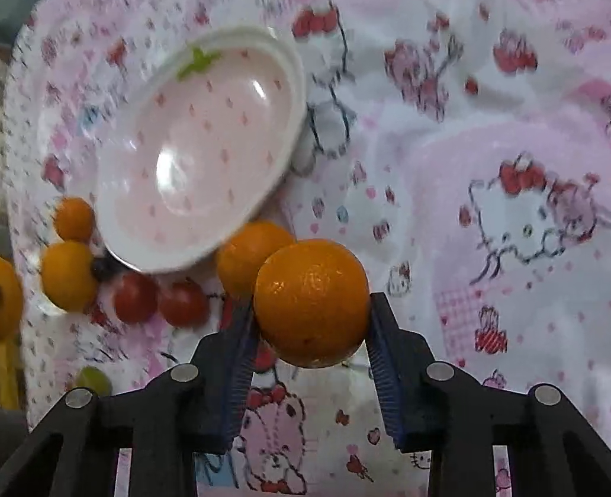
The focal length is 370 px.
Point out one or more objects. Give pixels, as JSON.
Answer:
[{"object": "plate", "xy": [262, 185]}]

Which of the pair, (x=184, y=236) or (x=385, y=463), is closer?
(x=385, y=463)

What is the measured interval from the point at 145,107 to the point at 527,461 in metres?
0.346

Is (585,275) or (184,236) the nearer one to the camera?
(585,275)

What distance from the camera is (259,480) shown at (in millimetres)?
170

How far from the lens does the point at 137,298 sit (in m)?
0.240

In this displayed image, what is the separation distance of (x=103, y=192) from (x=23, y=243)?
0.188 meters

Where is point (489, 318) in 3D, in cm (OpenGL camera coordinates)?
(8.2, -3.3, -14.7)

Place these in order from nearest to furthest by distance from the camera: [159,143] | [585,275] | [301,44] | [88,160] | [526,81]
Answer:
[585,275], [526,81], [301,44], [159,143], [88,160]

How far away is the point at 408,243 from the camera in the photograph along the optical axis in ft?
0.562

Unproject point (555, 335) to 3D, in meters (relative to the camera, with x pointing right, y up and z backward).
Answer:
(0.109, -0.041, -0.131)

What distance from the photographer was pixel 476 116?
0.178 m

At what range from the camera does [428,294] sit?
0.156m

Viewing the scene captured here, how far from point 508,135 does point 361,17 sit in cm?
12.5

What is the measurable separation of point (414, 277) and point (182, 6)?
345 mm

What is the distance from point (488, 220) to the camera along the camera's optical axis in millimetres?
156

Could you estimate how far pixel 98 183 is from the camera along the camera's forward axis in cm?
27.7

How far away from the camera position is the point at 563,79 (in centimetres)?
14.9
